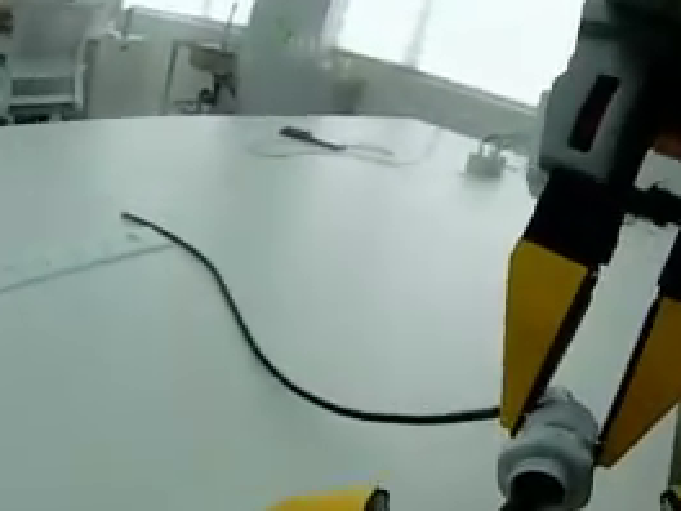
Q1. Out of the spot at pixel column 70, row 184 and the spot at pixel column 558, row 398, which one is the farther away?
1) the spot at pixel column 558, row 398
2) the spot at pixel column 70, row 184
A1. 2

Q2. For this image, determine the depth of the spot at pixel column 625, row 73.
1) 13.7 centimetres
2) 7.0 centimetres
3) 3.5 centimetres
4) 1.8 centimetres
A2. 1

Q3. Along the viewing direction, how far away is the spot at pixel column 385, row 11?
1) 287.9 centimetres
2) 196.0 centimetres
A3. 1

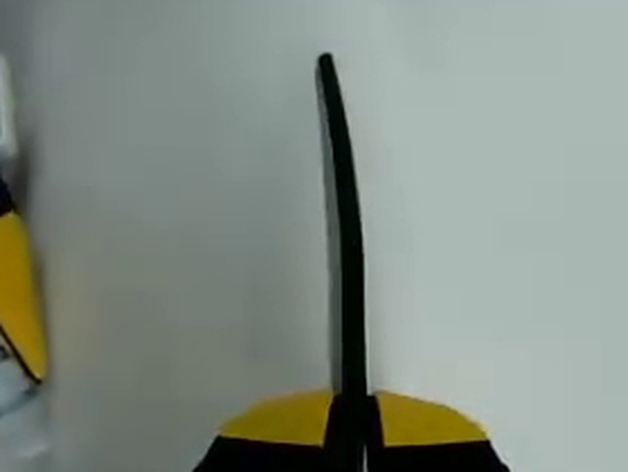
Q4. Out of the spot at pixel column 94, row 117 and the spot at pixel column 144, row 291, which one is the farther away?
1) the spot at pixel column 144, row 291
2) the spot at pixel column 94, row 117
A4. 2

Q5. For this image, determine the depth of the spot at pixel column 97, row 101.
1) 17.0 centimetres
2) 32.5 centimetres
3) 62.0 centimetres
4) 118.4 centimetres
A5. 1

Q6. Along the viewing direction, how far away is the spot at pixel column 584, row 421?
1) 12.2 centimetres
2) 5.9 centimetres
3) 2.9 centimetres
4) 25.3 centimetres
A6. 1

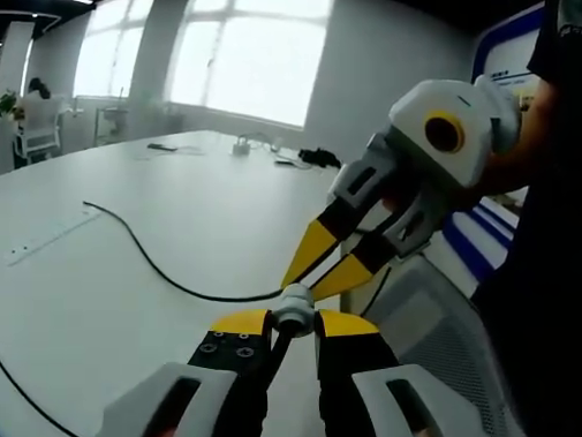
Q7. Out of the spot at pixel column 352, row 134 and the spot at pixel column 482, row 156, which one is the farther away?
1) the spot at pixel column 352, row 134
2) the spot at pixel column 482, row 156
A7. 1

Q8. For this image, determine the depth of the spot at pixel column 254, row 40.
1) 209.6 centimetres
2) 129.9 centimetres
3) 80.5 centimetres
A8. 1

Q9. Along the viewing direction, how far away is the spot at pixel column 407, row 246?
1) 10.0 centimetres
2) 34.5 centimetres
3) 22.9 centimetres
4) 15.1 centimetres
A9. 4

